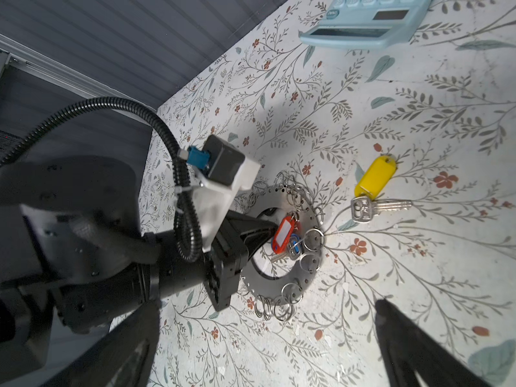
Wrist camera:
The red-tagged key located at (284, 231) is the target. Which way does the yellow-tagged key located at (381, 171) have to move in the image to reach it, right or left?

left

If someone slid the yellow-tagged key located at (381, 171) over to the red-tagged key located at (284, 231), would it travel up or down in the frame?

down

